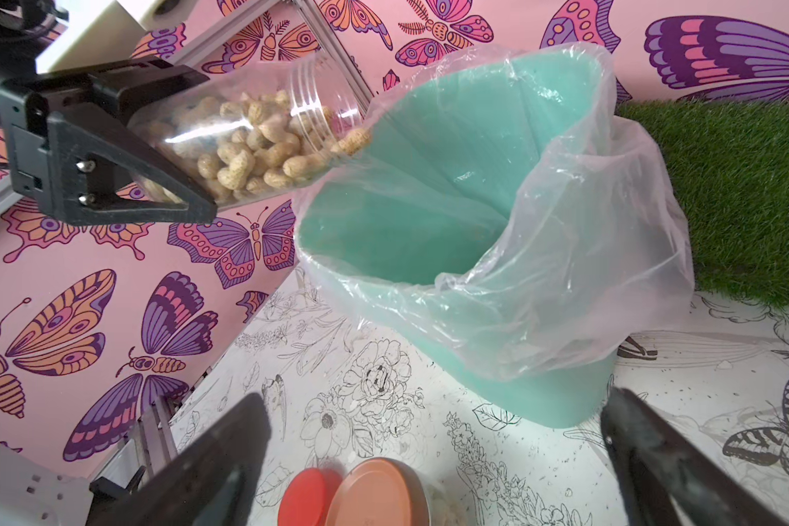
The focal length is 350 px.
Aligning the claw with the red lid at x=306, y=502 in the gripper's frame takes 14.4 cm to the left and 34.4 cm down.
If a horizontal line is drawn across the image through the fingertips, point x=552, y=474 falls below it.
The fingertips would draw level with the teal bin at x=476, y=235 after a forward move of 28.7 cm.
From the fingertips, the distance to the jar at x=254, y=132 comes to 16.9 cm.
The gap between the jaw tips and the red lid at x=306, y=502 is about 40.0 cm.
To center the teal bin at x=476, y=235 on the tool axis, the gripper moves 4.5 cm to the right and 11.0 cm down.
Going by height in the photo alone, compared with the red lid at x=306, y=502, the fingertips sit higher.
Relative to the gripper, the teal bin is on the right.
